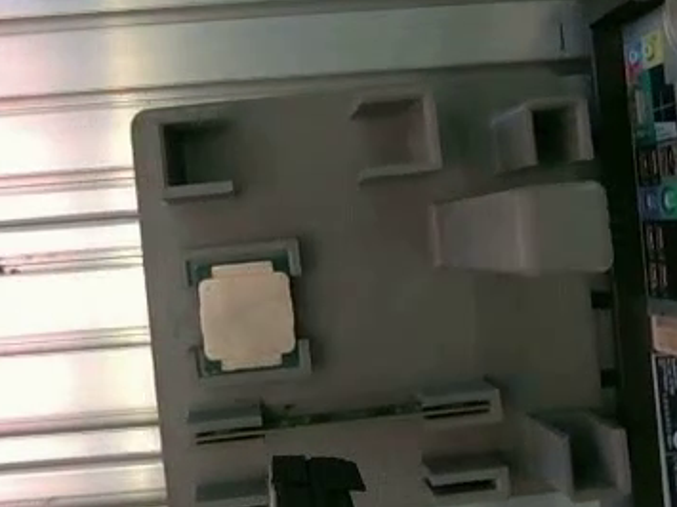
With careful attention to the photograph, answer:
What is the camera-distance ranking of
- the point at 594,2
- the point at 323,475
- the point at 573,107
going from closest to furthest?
the point at 323,475
the point at 573,107
the point at 594,2

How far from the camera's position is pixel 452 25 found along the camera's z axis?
38.3cm

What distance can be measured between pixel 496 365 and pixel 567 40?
16.8cm

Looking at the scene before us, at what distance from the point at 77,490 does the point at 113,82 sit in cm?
20.2

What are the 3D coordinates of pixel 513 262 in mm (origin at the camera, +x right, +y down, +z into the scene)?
(56, 2, 253)

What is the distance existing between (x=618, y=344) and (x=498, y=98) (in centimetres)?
13.3

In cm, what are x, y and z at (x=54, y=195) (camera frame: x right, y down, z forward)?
(-14.1, -2.9, 36.2)

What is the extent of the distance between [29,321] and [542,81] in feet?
0.926

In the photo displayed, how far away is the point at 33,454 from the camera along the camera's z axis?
0.364 metres

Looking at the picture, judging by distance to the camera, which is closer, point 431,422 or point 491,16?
point 431,422

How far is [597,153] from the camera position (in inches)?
15.28

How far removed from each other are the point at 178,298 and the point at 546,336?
182mm

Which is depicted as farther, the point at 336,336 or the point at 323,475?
the point at 336,336

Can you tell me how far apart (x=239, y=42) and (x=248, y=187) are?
74 millimetres

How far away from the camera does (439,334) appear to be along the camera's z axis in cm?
38.0

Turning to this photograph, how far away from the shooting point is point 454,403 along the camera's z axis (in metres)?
0.362

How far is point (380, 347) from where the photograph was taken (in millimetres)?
377

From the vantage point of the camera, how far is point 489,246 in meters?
0.302

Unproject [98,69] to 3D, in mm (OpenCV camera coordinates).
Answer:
(-119, -92, 362)

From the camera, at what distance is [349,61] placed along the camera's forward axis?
0.377 metres

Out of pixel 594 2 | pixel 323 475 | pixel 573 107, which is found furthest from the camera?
pixel 594 2

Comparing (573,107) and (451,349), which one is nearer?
(573,107)

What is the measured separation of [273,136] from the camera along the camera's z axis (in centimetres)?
36.7
